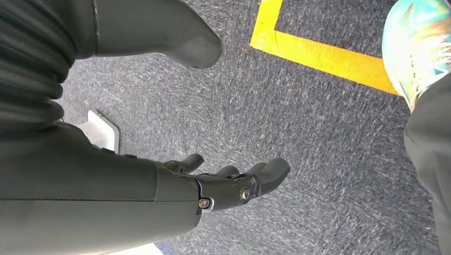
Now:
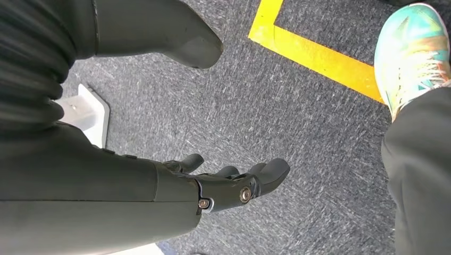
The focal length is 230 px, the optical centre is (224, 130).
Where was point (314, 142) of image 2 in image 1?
[329, 142]
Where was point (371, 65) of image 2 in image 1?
[379, 57]
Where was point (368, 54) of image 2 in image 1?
[375, 47]
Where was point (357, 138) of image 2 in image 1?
[374, 134]
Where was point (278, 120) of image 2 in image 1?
[290, 125]
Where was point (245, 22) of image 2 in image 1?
[246, 31]
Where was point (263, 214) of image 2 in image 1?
[284, 224]
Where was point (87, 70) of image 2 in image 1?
[95, 97]
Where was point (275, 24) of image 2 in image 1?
[275, 29]
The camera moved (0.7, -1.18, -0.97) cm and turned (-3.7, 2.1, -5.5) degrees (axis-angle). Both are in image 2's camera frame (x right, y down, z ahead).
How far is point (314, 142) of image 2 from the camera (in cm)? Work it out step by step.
In image 1: (329, 142)
Lens distortion: small
Corrected for the turn = (329, 142) rotated by (3.7, -2.1, 5.5) degrees = (318, 137)
Shift in y = 137 - 142 = -5 px, too small to triangulate
Depth by eye ≈ 57.9 cm
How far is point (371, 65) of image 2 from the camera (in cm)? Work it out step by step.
In image 1: (379, 57)
Lens distortion: small
Corrected for the turn = (379, 57) rotated by (3.7, -2.1, 5.5) degrees = (377, 57)
Shift in y = 57 - 65 = -8 px, too small to triangulate
Depth by eye ≈ 47.2 cm
